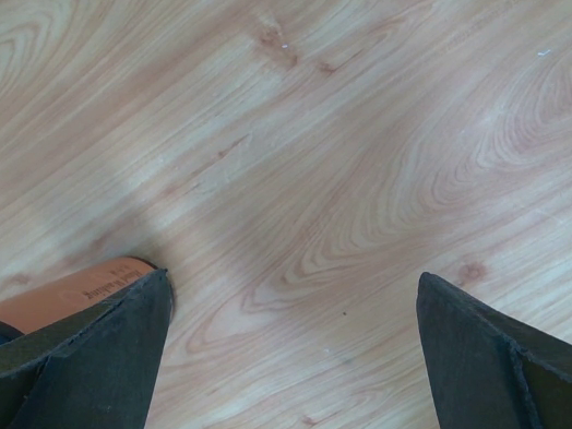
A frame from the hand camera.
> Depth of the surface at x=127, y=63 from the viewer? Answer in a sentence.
The camera is separated from the surface at x=127, y=63 by 10.9 inches.
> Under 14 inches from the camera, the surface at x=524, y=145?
Yes.
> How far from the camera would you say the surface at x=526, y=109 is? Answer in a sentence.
Measured from the camera, the surface at x=526, y=109 is 10.1 inches away.
